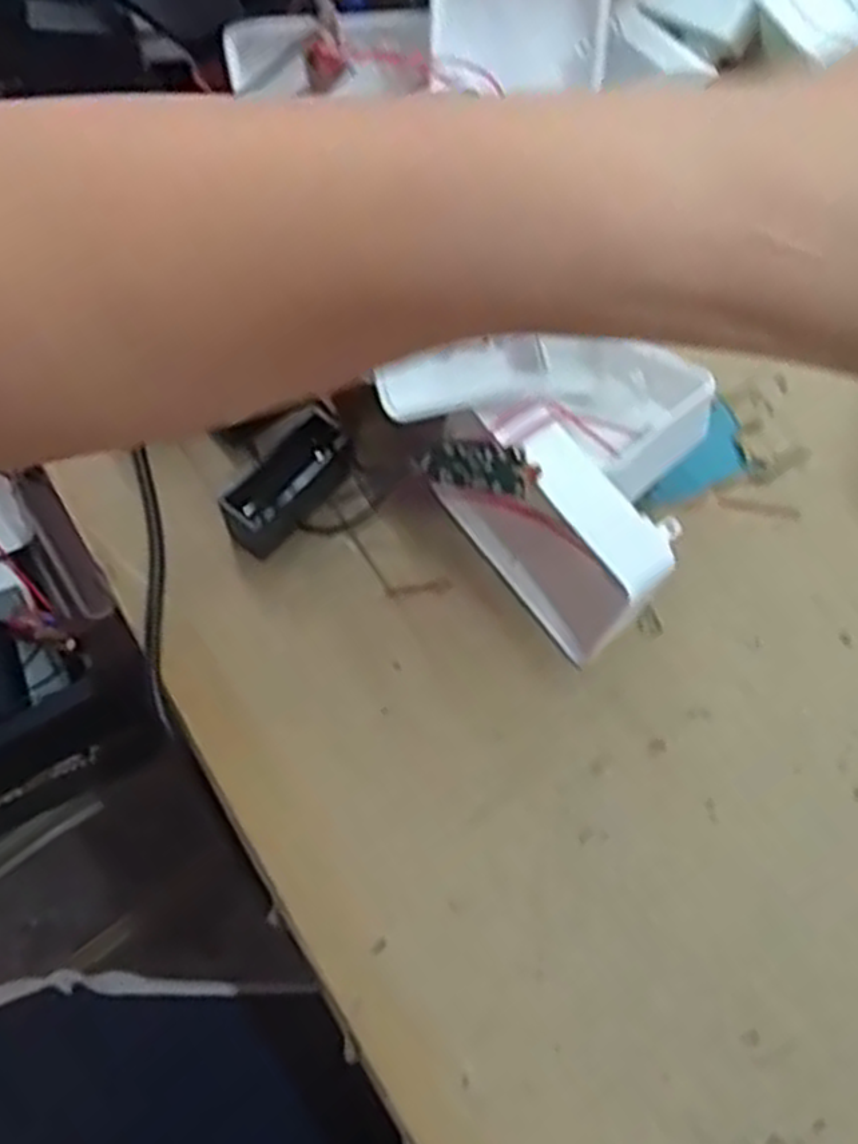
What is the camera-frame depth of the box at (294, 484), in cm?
34.6
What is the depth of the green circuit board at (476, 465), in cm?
31.2
